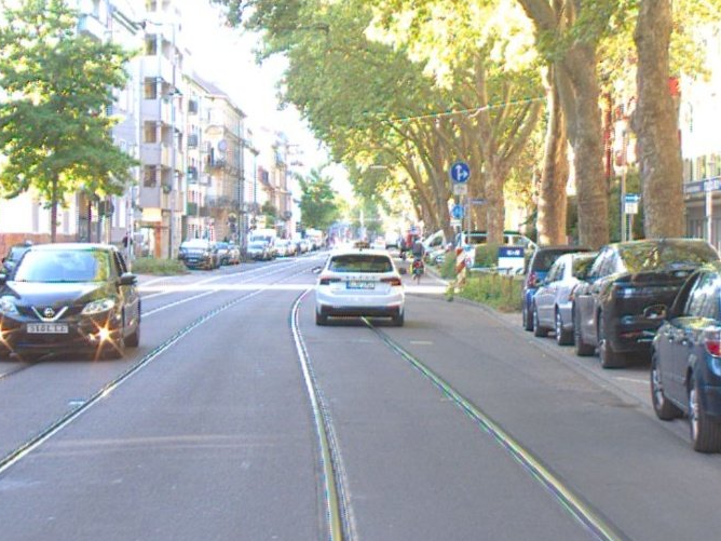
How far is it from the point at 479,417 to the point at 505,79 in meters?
61.5

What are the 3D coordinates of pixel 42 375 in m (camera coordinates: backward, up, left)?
(-21.46, -1.21, 3.87)

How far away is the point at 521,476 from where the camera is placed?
1191cm

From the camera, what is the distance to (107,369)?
2202 centimetres

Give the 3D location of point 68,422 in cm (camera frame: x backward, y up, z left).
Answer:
(-1578, -131, 262)

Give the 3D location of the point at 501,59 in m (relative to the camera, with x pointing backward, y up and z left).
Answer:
(-71.96, 8.31, -5.83)

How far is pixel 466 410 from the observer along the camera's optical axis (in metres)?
16.7

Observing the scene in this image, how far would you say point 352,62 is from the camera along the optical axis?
77337 millimetres

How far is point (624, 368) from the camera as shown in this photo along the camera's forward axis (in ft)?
73.5

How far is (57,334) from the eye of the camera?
23.3 m

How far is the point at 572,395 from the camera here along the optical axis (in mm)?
18327

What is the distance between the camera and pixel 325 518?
9.97 metres

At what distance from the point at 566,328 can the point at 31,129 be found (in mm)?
34828

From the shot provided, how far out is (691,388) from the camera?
45.6ft
